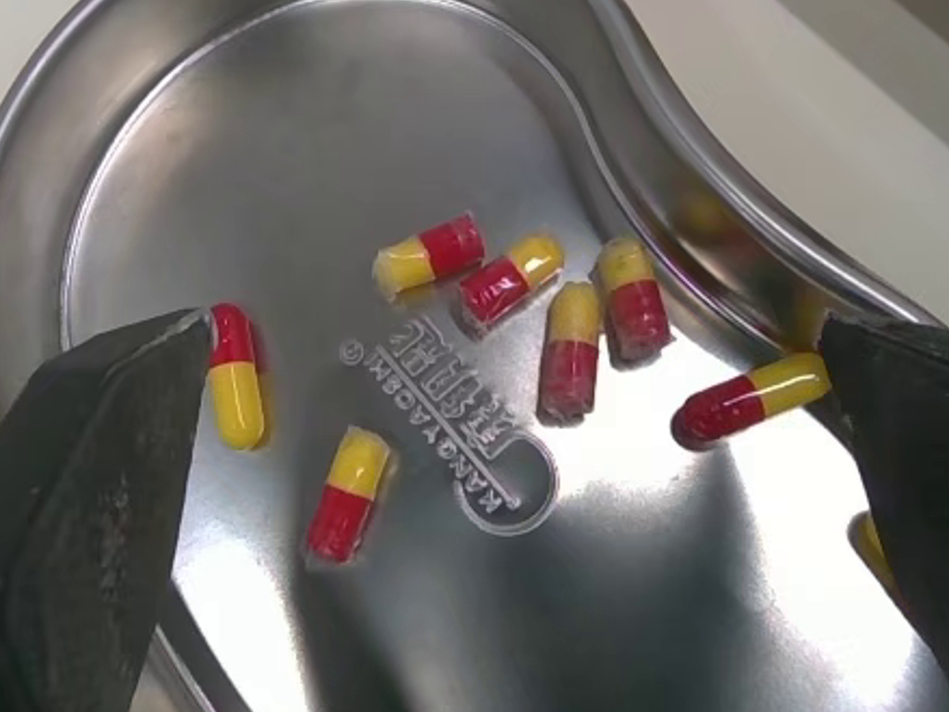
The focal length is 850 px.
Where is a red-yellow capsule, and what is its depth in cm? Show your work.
Location: (364, 455)
Endpoints: (326, 559), (371, 433)
Span in the image = sqrt((371 - 326)**2 + (559 - 433)**2) = 134 px
Physical span ~ 1.9 cm
Distance from the camera = focal length * physical span / span in the image = 850 * 1.9 / 134 = 12.1 cm
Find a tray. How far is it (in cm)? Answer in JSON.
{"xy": [340, 66], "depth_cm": 15.8}
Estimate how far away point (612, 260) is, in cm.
13.7
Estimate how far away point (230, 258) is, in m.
0.146
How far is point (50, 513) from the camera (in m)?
0.060
